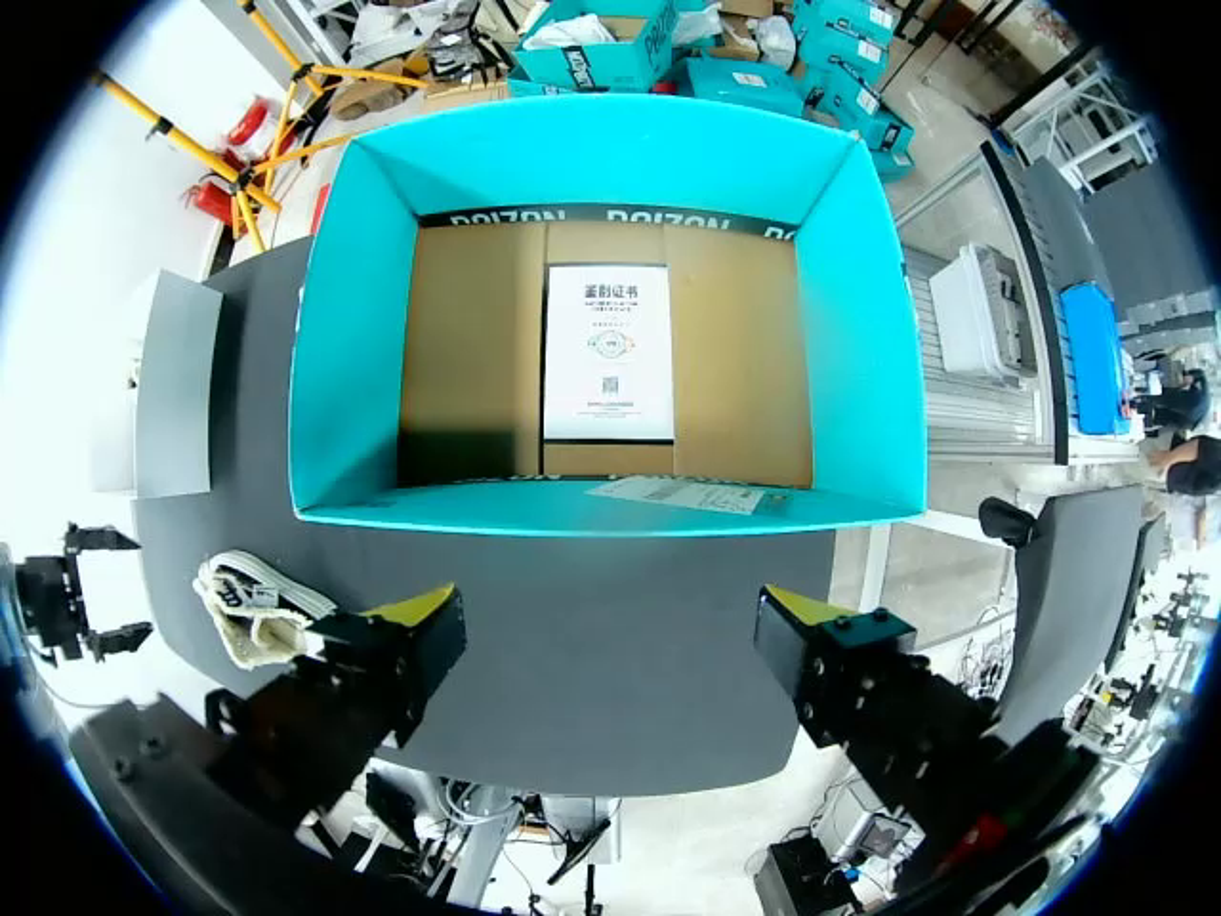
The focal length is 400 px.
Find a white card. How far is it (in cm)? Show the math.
Pixel: (607, 371)
Opposite edges: (546, 353), (670, 353)
Span in the image = 670 − 546 = 124 px
Real span ≈ 11.0 cm
Depth = focal length × real span ÷ span in the image = 400 × 11.0 ÷ 124 = 35.5 cm
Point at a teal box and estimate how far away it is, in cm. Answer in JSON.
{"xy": [430, 170], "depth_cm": 24.7}
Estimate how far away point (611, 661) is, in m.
0.354
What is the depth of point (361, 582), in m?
0.348
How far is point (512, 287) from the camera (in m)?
0.342
